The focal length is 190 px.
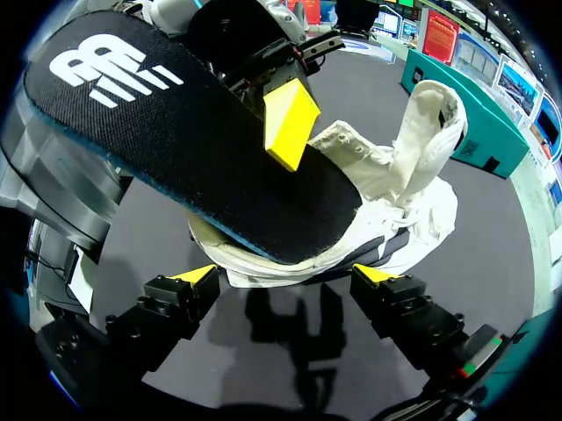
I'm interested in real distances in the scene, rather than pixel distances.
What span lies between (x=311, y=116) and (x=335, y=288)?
16.1cm

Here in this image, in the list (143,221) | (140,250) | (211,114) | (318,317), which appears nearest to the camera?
(211,114)

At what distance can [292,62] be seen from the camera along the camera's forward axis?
93mm

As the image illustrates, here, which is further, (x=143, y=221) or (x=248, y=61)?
(x=143, y=221)

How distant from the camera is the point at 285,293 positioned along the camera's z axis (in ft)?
0.56

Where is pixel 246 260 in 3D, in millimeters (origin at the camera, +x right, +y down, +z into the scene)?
(-25, 38, 114)

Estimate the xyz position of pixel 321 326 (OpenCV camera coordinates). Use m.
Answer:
(0.036, 0.123, 0.150)

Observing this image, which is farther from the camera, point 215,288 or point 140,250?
point 140,250

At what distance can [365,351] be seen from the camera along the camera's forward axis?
129mm

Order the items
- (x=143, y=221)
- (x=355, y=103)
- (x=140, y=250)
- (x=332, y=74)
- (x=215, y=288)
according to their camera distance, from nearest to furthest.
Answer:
(x=215, y=288) → (x=140, y=250) → (x=143, y=221) → (x=355, y=103) → (x=332, y=74)

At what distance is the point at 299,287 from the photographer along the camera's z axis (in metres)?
0.17

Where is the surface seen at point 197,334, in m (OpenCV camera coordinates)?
(-0.094, 0.143, 0.146)

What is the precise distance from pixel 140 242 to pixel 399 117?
21.03 inches

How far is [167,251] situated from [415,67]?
27.32 inches

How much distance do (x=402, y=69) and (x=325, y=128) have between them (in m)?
0.69

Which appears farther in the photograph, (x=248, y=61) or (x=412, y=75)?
(x=412, y=75)

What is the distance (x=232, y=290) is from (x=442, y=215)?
232mm

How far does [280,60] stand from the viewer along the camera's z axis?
3.86 inches

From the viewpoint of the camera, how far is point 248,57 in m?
0.11

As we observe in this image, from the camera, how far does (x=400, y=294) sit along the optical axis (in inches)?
2.48

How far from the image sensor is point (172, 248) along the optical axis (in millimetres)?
199

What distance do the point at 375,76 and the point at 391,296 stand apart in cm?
65.0

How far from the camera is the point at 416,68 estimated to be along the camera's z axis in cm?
31.8
